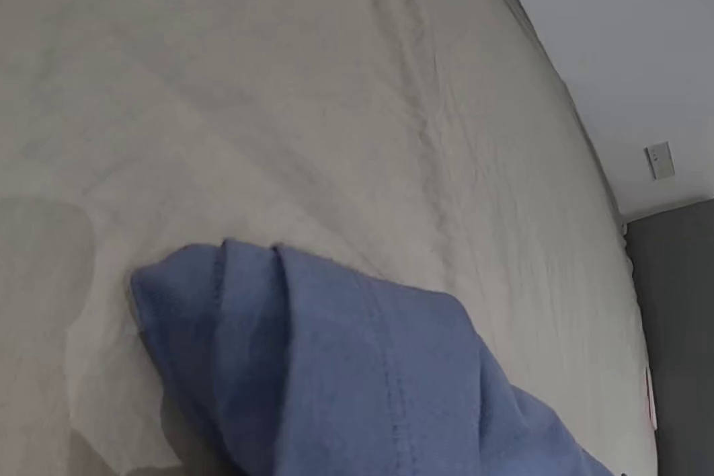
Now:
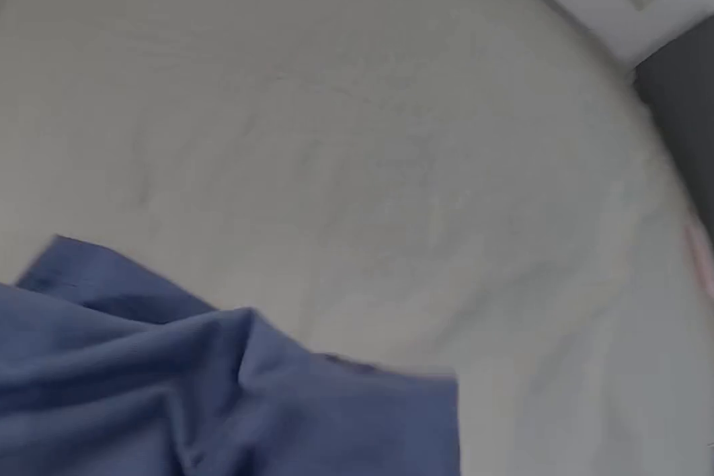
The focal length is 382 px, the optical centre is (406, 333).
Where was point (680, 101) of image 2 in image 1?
[658, 263]
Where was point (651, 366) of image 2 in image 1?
[627, 472]
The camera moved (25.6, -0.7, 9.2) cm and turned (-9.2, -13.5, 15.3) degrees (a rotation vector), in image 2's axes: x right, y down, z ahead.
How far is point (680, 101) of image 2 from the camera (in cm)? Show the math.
Match in image 1: (658, 263)
Lens distortion: too large to triangulate
Depth by eye ≈ 86.9 cm
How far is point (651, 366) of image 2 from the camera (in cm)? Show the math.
Match in image 1: (627, 472)
Lens distortion: too large to triangulate
Depth by eye ≈ 37.0 cm
